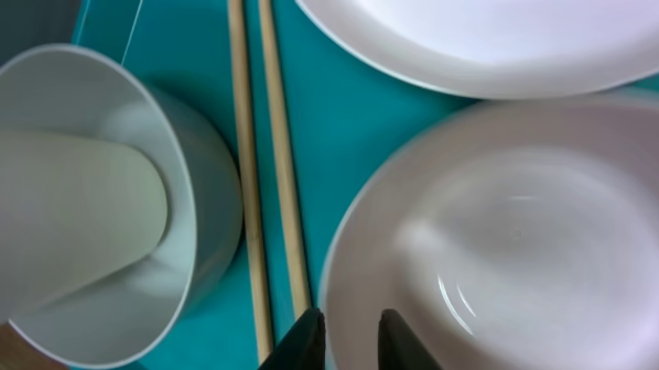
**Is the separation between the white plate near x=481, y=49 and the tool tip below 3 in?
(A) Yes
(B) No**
B

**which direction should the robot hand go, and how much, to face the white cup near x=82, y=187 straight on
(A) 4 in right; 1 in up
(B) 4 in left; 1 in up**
B

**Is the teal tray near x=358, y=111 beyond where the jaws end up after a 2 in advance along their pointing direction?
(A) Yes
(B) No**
A

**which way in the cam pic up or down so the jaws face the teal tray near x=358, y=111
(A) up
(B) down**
A

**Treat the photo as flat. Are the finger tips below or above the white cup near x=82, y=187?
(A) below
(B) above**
A

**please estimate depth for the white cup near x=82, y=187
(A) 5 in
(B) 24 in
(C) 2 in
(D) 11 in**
A

